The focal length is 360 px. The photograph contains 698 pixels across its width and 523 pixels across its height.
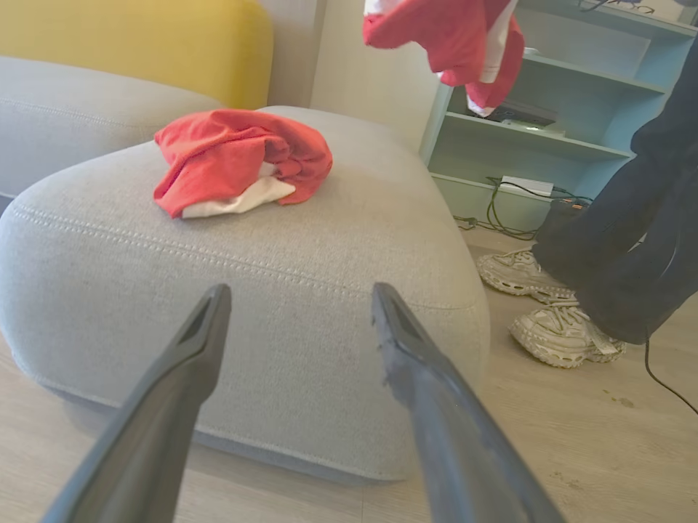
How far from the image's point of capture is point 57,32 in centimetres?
107.4

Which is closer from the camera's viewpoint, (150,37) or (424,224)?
(424,224)

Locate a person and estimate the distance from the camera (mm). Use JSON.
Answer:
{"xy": [647, 218], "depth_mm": 818}

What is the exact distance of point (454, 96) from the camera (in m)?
1.518

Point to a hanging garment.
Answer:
[452, 37]

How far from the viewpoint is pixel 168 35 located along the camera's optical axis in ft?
3.533

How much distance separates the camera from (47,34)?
1.076 metres

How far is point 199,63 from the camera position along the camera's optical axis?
3.635 feet

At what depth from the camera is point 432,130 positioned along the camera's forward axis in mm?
1579

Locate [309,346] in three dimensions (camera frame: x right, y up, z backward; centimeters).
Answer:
(-3.9, -8.1, -33.9)

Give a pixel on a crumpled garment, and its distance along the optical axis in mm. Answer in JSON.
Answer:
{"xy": [233, 156], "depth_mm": 339}

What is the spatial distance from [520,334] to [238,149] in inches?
31.95

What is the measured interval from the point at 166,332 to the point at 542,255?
100.6 cm

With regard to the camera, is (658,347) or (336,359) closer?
(336,359)

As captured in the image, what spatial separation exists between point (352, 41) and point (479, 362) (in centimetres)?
165.9

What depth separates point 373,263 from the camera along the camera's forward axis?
353 mm

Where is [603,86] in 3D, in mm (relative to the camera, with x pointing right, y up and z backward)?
(1019, 705, -1479)

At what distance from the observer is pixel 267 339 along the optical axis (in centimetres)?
33.9

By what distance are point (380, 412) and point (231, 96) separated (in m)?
1.150

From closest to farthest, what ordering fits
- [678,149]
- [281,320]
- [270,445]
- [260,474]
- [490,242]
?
[281,320]
[270,445]
[260,474]
[678,149]
[490,242]
